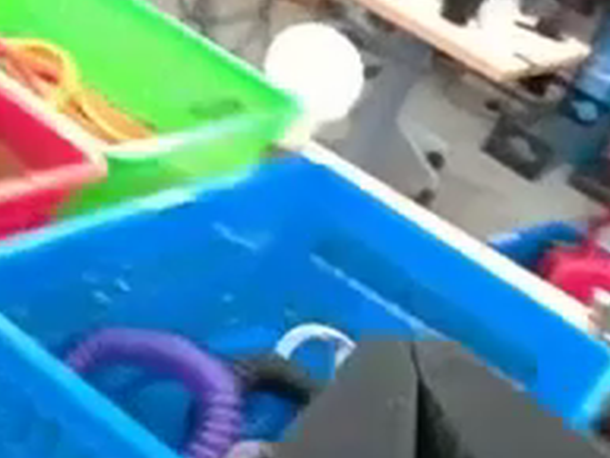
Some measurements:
If I'm looking through this camera, how far away is pixel x=235, y=266 in inches? No need to be exact.
Answer:
12
Depth reading at pixel x=137, y=307 in inches? No need to be exact.
Answer:
10
For this image, is the camera closer to pixel x=184, y=393 or not, when compared with pixel x=425, y=118? Answer yes or no.
Answer:
Yes
closest to cam between pixel x=504, y=52 and pixel x=292, y=216?
Answer:
pixel x=292, y=216
Tell me how far it is between pixel x=260, y=187 and pixel x=292, y=216. (Unit: inches) No need to be exact.
Answer:
1
What's the depth to pixel x=260, y=187 in inches? No need to be exact.
Answer:
11
Estimate, in the real 3D scene, the distance from pixel x=184, y=393 to pixel x=504, y=52. (Unit: inches) No need to be exact.
Answer:
70
How far would I have to move to get from pixel x=425, y=118 to pixel x=137, y=307 in a straight line in inches? No need to be exact.
Answer:
131
